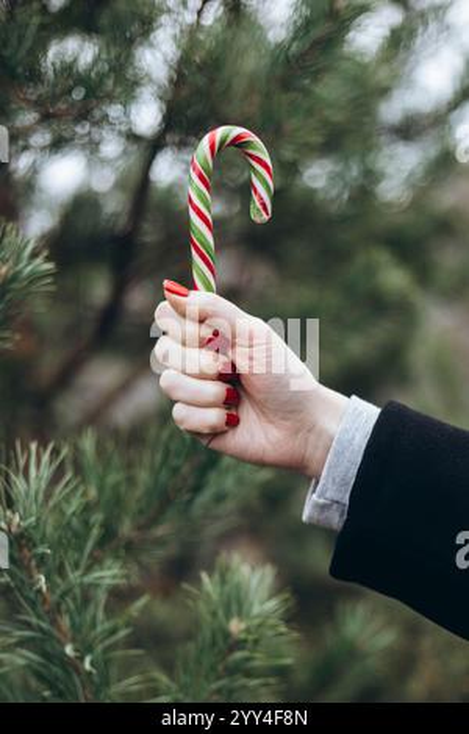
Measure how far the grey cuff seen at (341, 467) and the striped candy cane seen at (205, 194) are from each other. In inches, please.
7.7 in
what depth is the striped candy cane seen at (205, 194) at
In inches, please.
32.7 in
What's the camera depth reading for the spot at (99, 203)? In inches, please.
44.4 in
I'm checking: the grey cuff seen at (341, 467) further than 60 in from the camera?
no
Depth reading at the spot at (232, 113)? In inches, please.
35.1 in
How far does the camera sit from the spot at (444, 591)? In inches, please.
32.2 in
